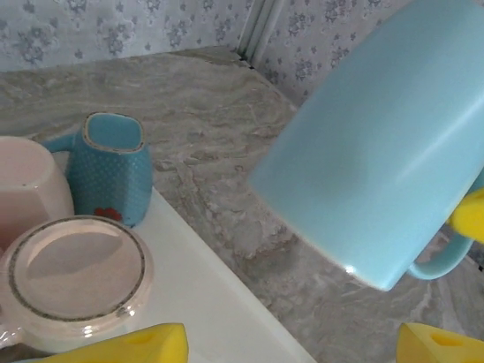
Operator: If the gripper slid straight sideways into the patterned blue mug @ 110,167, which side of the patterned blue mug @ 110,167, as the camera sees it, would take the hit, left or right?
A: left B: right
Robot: B
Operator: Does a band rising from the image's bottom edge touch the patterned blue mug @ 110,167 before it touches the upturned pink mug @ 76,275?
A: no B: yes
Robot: A
